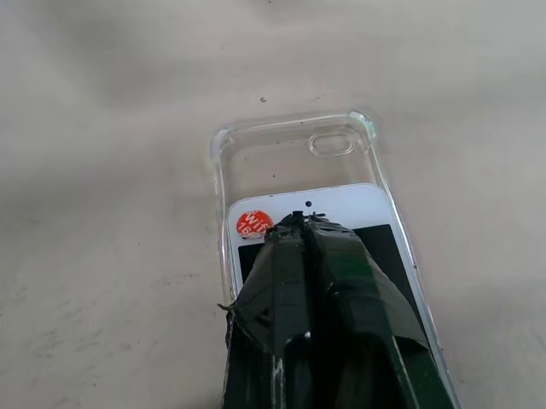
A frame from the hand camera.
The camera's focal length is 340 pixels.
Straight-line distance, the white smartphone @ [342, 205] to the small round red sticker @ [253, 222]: 2.9 centimeters.
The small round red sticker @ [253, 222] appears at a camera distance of 10.1 centimeters.
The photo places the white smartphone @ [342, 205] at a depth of 10.7 centimeters.
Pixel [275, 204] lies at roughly 10.4 centimeters from the camera.
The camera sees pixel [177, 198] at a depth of 10.8 centimeters.
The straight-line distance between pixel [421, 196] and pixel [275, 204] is 5.0 centimeters.
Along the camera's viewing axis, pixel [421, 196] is 11.3 centimeters out.
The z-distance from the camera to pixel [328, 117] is 12.1 centimeters.
